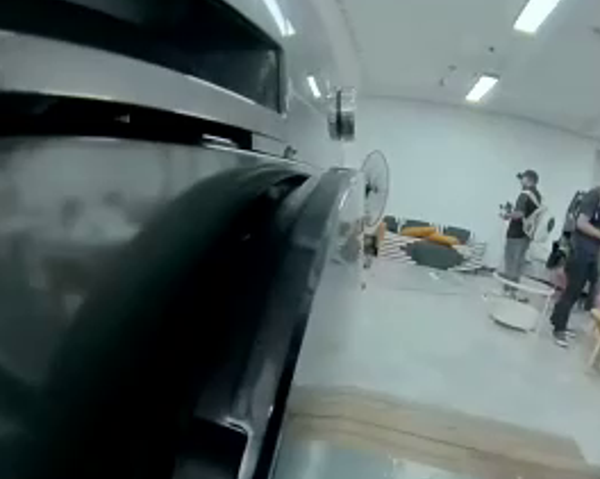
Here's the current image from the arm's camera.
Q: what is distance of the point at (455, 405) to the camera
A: 167 centimeters
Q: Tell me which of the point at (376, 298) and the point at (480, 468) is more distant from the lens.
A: the point at (376, 298)
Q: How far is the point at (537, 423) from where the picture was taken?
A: 160 centimeters
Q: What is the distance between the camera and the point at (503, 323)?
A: 317 centimeters
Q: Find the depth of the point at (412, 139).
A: 579 centimeters
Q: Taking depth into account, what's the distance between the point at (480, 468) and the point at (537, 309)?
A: 323 centimeters
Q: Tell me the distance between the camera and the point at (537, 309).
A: 350 centimeters
